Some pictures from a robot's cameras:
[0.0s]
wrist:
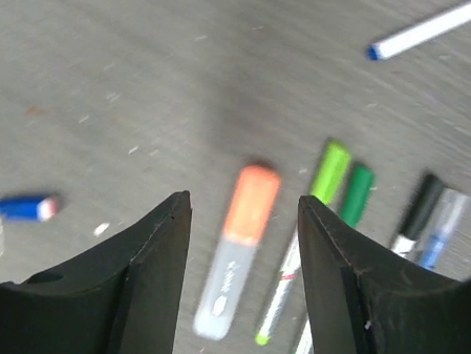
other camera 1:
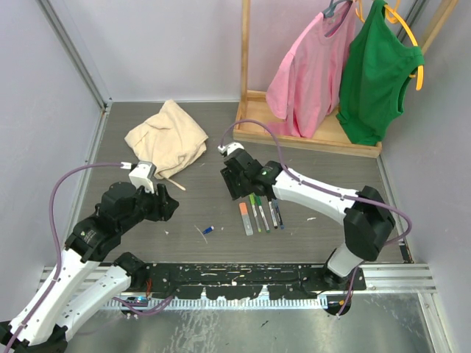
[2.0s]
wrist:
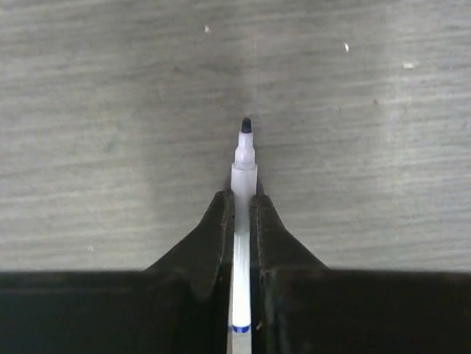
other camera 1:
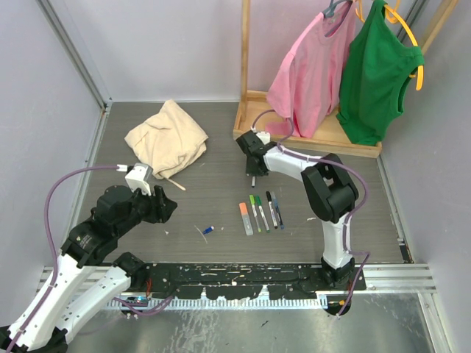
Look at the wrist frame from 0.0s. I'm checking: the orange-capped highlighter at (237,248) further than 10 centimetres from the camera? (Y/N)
Y.
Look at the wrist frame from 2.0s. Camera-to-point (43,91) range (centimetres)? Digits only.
14.4
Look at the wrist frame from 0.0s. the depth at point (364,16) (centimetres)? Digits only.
22.4
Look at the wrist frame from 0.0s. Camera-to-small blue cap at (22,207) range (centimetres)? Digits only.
25.5
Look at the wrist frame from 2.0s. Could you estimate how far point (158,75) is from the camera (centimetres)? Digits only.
13.8
